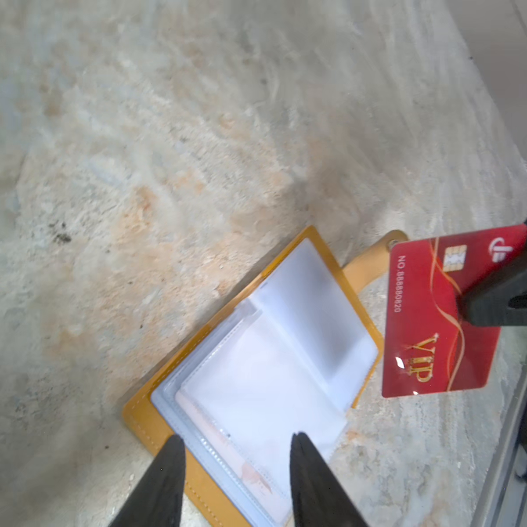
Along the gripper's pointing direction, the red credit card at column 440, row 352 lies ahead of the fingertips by 0.053 metres.
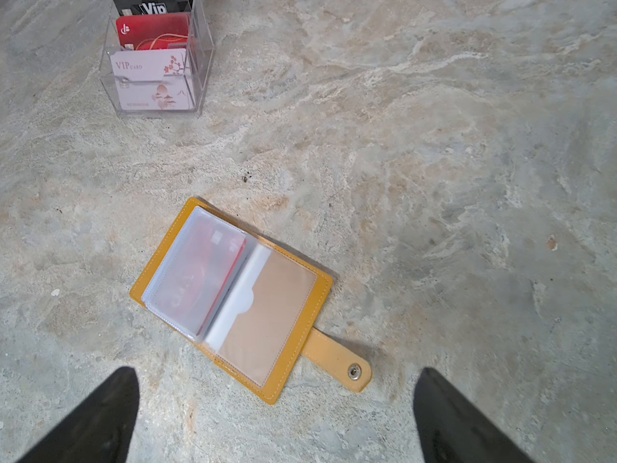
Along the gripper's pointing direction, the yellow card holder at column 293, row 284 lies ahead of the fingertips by 0.155 metres.
